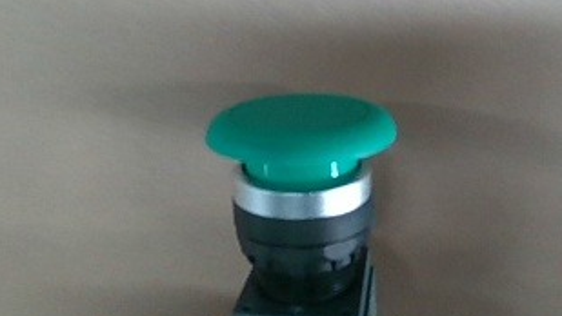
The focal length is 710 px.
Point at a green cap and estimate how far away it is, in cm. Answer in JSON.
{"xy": [293, 140], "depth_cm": 13.5}
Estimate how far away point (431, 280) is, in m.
0.181
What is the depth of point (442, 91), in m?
0.173
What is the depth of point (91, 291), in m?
0.191
